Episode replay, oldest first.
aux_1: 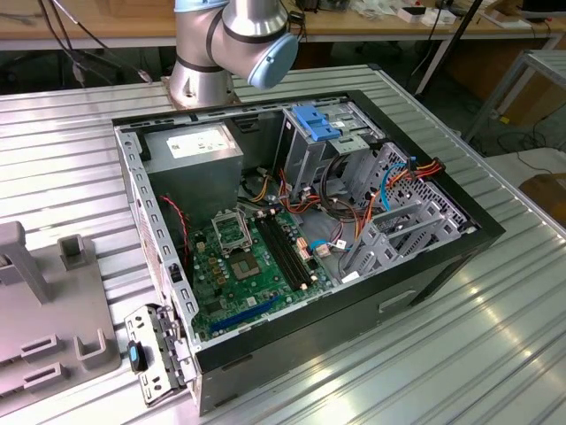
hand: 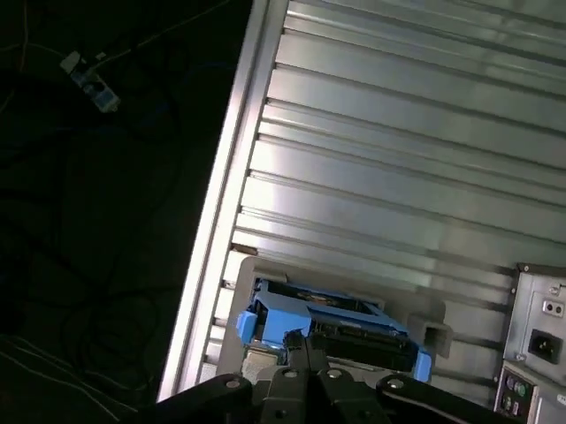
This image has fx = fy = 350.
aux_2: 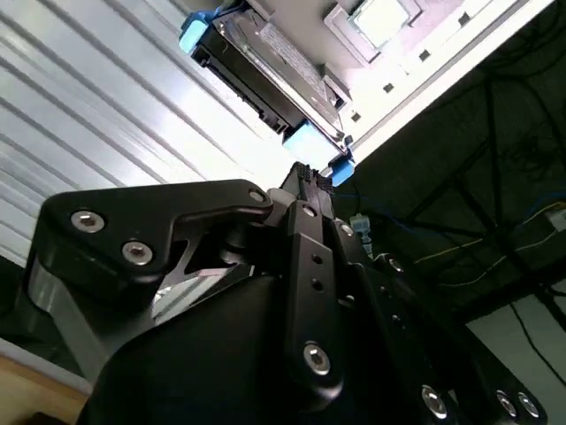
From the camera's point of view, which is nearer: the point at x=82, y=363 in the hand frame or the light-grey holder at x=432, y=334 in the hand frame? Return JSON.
{"result": "light-grey holder at x=432, y=334 in the hand frame"}
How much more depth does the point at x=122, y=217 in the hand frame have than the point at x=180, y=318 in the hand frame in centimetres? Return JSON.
{"result_cm": 81.1}
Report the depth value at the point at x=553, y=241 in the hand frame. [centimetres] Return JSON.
{"result_cm": 37.3}
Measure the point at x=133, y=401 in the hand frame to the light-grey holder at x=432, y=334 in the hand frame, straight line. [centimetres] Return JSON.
{"result_cm": 116.7}
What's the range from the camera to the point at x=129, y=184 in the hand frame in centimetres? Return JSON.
{"result_cm": 117.7}
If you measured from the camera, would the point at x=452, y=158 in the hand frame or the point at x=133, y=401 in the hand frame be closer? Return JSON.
{"result": "point at x=452, y=158 in the hand frame"}
